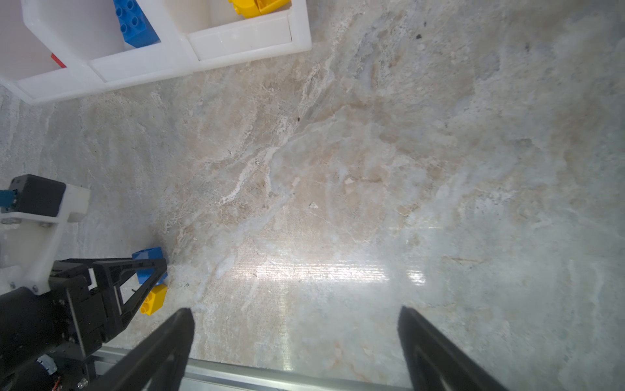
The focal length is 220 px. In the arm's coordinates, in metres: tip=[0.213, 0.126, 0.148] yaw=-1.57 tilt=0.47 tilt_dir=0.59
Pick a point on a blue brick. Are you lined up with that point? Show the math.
Blue brick: at (140, 36)
Going straight down, the gripper lands at: (331, 236)
Offset right in the picture ≈ -0.205 m
Offset up in the picture ≈ 0.201 m
Picture right, in the arm's axes = (cos(yaw), sin(yaw)) = (cos(-1.57), sin(-1.57)) = (0.001, -1.000)
Picture up, in the arm's axes = (-sin(yaw), cos(yaw)) = (1.000, 0.001)
Move = offset right * picture right + offset up * picture up = -0.205 * (0.001, -1.000) + 0.201 * (1.000, 0.001) = (0.201, 0.205) m
Target = tip + move = (0.213, 0.126) + (0.201, 0.205) = (0.414, 0.331) m
Distance to move = sqrt(0.201^2 + 0.205^2) = 0.287 m
Lined up (within 0.02 m)? 0.287 >= 0.02, so no
